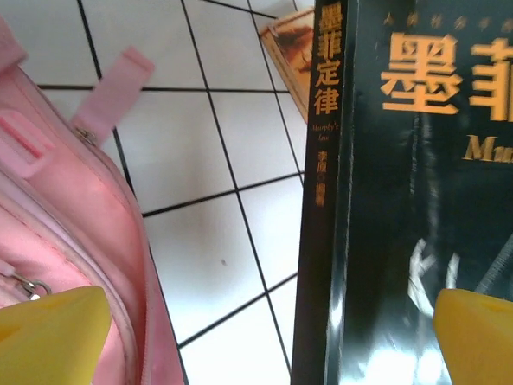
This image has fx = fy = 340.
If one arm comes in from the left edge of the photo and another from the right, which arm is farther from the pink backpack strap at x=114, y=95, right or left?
right
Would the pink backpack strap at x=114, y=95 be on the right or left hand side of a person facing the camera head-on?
right
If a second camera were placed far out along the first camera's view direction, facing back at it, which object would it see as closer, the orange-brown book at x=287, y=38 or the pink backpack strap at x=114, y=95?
the orange-brown book
